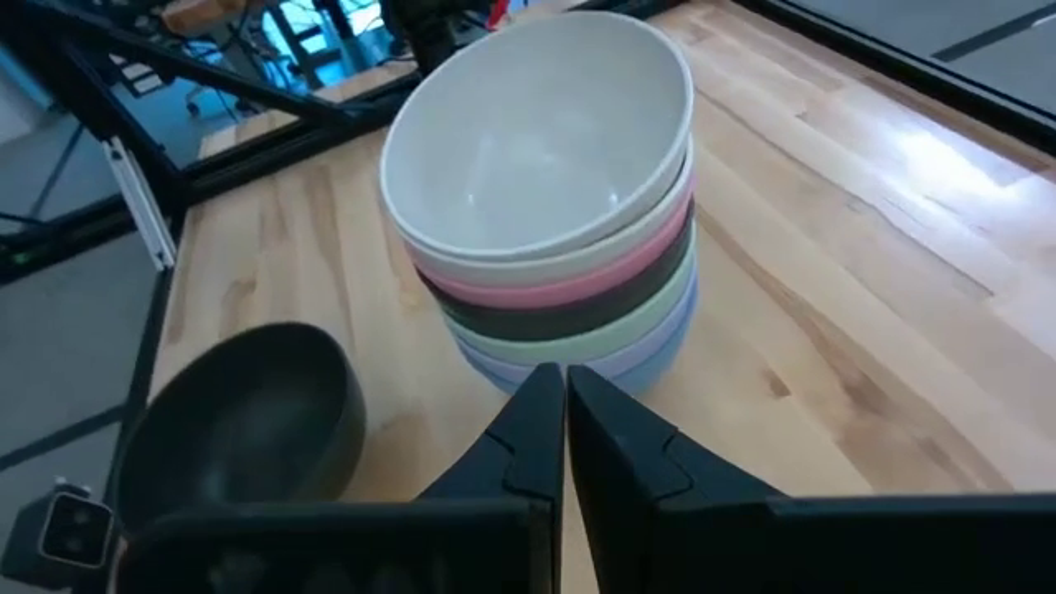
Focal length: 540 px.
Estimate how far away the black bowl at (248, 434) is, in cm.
34.0
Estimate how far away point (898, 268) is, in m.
0.359
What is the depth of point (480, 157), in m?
0.292
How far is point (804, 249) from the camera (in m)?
0.388
